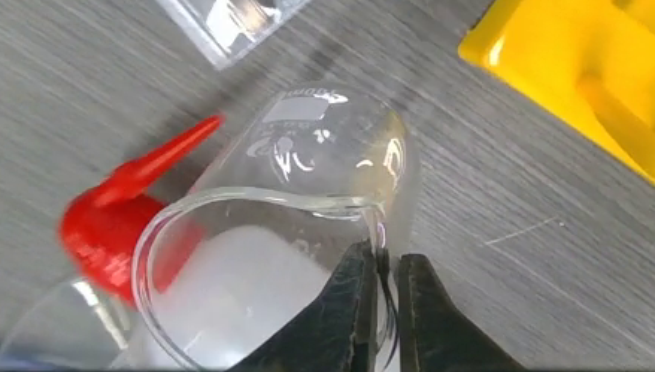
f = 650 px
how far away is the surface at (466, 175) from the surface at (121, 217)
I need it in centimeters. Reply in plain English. Around 11.6 centimeters, point to point.
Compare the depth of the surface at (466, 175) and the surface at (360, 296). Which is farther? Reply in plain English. The surface at (466, 175) sits farther back.
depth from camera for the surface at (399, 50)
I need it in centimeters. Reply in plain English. It's about 21.3 centimeters away.
